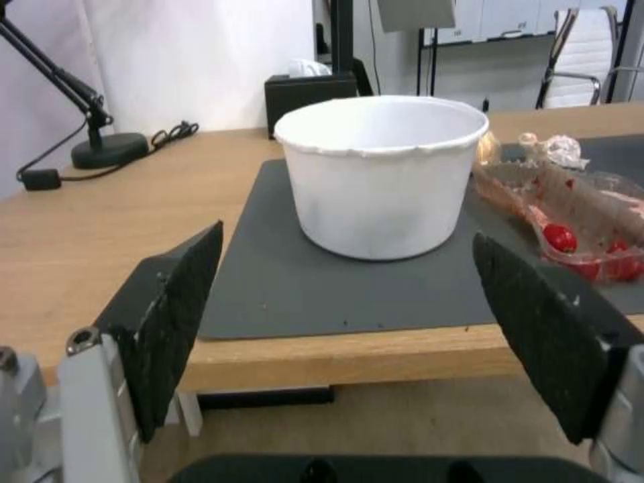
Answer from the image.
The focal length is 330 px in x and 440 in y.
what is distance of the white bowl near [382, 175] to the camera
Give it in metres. 0.288 metres
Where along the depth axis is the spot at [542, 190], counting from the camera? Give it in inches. 16.2 inches
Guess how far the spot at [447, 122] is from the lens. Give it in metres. 0.409 metres
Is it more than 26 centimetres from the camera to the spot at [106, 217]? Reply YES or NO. YES
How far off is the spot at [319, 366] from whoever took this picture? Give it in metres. 0.251 metres
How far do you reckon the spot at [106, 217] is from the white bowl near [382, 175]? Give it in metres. 0.399 metres
